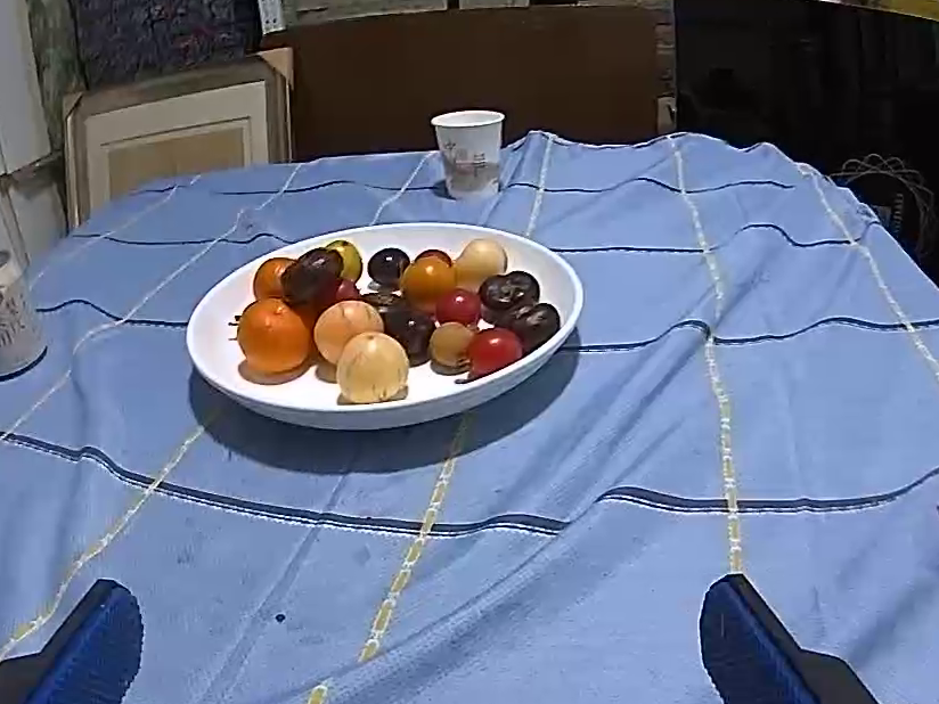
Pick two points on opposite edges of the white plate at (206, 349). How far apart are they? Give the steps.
Actual size: about 24.8 cm
Edge pixels: (186, 339), (579, 314)
Size in pixels = sqrt((579 - 186)^2 + (339 - 314)^2) = 394 px
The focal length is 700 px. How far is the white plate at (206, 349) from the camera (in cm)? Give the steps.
Depth = focal length * actual size / size in pixels = 700 * 24.8 / 394 = 44.1 cm
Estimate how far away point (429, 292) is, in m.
0.465
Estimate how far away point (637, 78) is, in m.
1.360
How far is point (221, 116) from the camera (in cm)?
151.0
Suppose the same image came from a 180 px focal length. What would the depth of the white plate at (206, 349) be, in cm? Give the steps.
Depth = focal length * actual size / size in pixels = 180 * 24.8 / 394 = 11.3 cm
